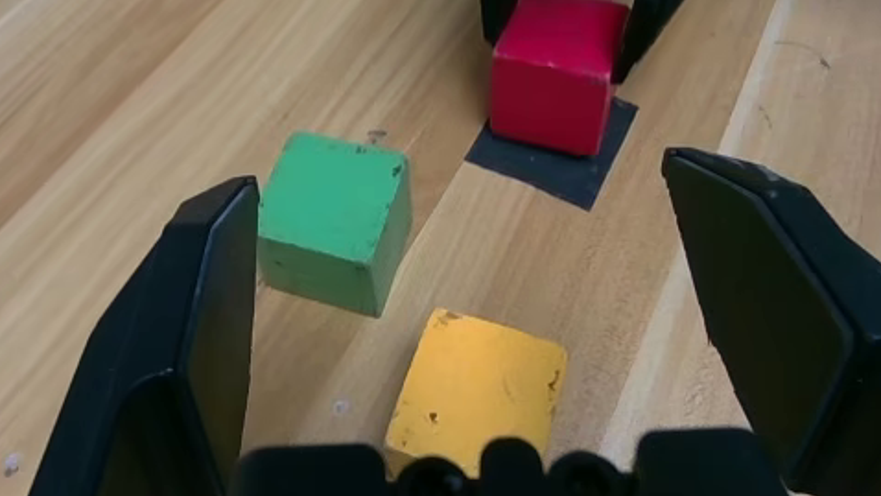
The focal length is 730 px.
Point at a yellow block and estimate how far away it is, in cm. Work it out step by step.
Location: (478, 386)
Opposite edges: (402, 383), (550, 435)
Span in the image = sqrt((550 - 402)^2 + (435 - 383)^2) = 157 px
Actual span ≈ 3.9 cm
Distance from the camera = focal length * actual span / span in the image = 730 * 3.9 / 157 = 18.1 cm
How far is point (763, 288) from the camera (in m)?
0.09
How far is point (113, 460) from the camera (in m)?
0.07
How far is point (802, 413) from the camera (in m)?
0.08
